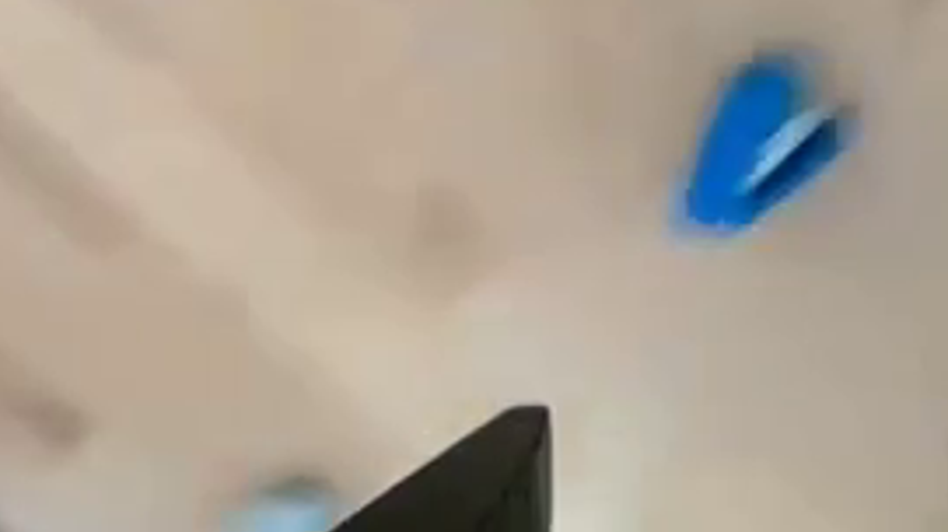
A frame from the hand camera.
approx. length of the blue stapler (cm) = 3.5
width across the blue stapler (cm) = 2.4
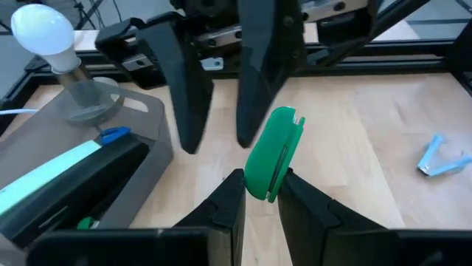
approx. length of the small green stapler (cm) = 3.8
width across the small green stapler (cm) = 1.5
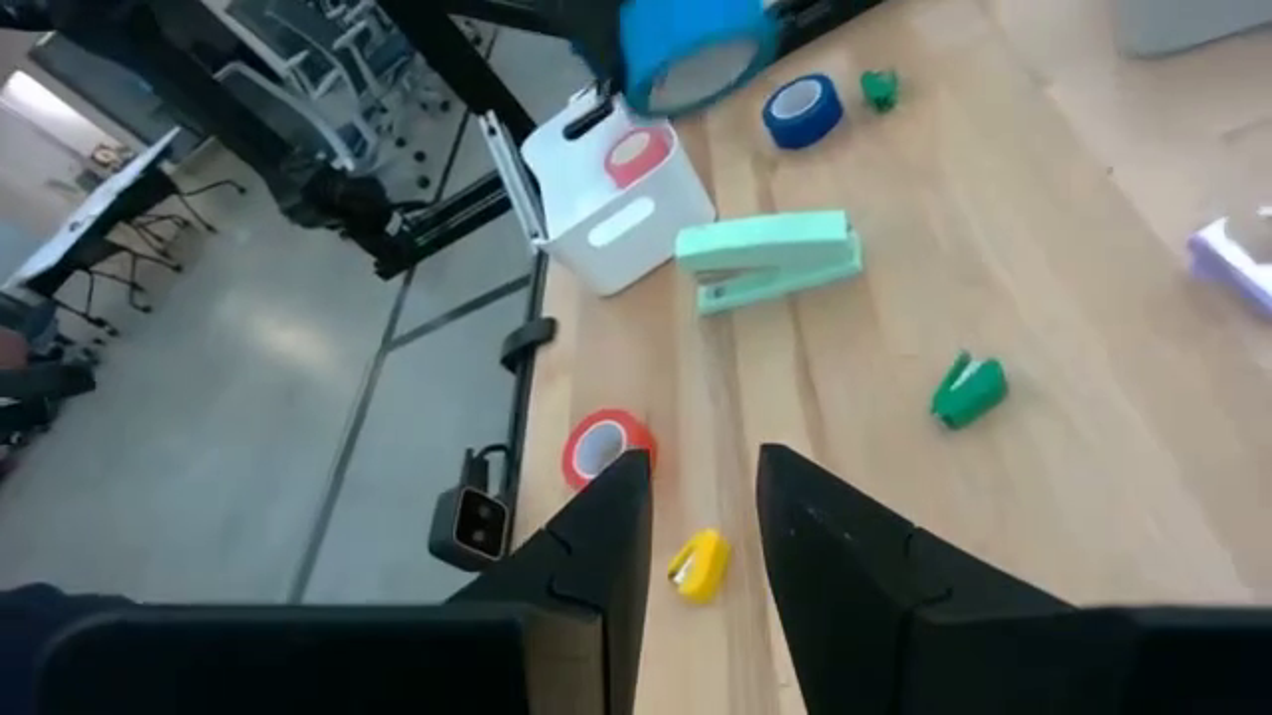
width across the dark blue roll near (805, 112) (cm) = 6.0
